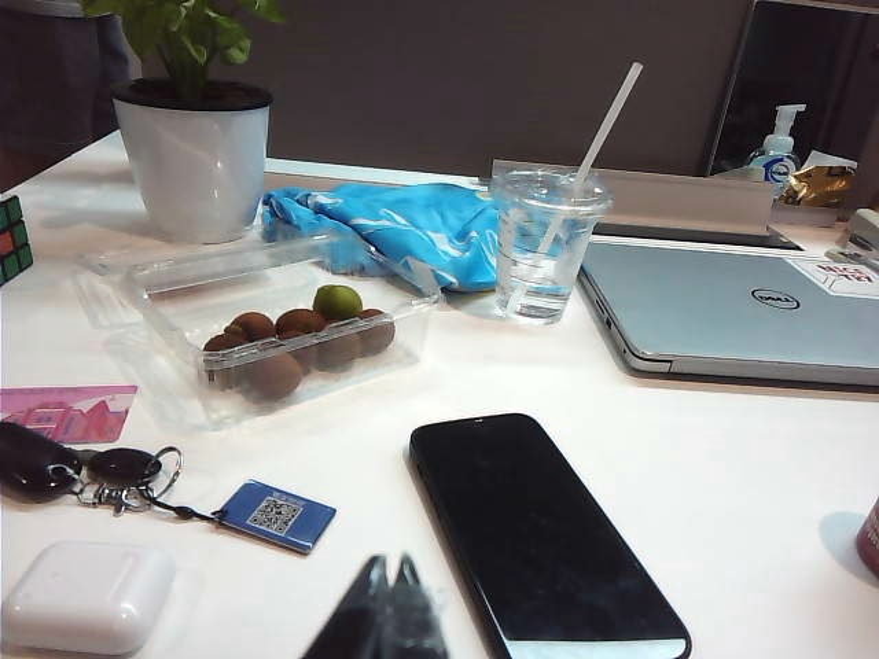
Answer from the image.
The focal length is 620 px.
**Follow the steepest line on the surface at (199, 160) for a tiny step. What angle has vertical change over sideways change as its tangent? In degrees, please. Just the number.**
78

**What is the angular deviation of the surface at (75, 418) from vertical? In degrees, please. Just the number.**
89

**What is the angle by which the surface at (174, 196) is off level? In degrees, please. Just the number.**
78

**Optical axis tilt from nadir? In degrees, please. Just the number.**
61

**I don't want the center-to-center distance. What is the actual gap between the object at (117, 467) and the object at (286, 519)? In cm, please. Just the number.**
4

